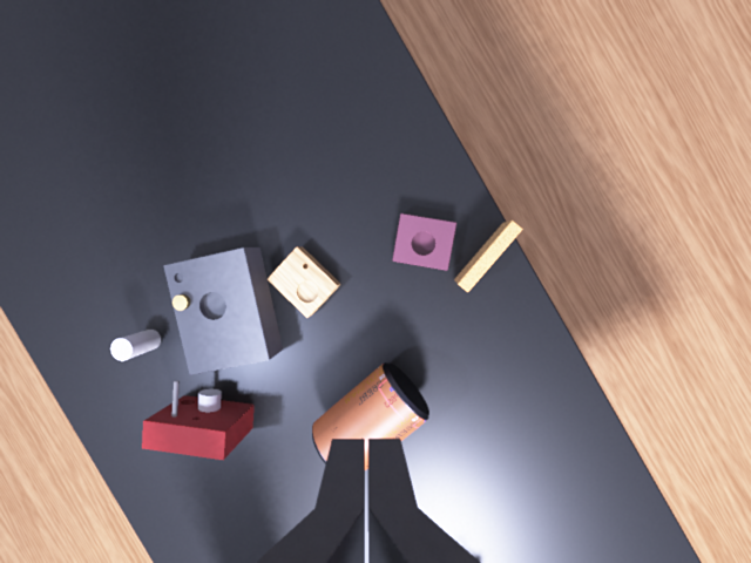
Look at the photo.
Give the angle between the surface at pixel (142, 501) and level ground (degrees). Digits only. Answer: 0
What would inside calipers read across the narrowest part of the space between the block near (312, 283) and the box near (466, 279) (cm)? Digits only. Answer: 13
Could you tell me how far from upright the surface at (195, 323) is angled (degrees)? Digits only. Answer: 90
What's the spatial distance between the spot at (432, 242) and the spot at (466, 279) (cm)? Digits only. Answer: 7
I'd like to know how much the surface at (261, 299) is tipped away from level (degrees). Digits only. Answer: 89
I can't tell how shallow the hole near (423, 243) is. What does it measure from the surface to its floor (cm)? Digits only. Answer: 1
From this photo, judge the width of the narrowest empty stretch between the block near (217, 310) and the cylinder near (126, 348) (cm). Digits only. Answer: 5
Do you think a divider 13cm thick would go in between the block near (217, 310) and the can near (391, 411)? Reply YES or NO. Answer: NO
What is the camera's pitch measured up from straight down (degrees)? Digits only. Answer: 7
